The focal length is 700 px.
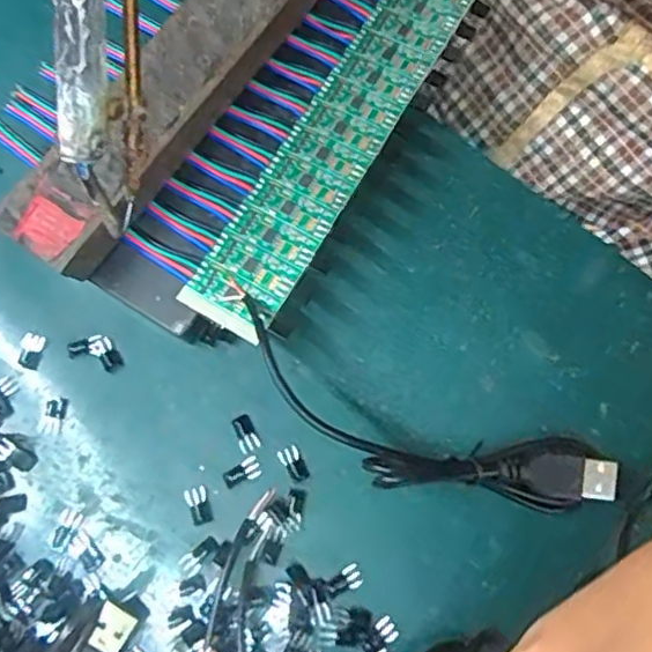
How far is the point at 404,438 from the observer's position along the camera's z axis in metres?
0.25

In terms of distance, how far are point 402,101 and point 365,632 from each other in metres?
0.18

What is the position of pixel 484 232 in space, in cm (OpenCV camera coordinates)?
(5.9, -3.5, 25.4)

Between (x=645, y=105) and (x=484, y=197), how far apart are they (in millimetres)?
84

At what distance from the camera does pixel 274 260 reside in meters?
0.24

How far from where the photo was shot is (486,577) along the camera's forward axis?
0.23 meters

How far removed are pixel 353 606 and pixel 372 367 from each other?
0.07m

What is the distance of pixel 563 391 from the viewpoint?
0.24 metres

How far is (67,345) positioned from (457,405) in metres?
0.14

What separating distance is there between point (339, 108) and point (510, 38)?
0.348 ft

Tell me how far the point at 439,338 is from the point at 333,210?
5.8cm

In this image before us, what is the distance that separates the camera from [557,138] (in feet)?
1.00

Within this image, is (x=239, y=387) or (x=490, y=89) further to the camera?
(x=490, y=89)

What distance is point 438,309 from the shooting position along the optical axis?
24.9 cm

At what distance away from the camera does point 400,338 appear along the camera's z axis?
0.25 meters

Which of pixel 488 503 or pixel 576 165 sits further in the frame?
pixel 576 165

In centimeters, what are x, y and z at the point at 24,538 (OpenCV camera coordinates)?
(-9.6, 6.6, 24.6)

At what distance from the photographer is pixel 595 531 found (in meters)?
0.23

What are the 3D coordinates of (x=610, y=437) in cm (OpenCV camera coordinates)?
(9.7, 3.6, 24.0)

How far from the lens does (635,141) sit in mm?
291
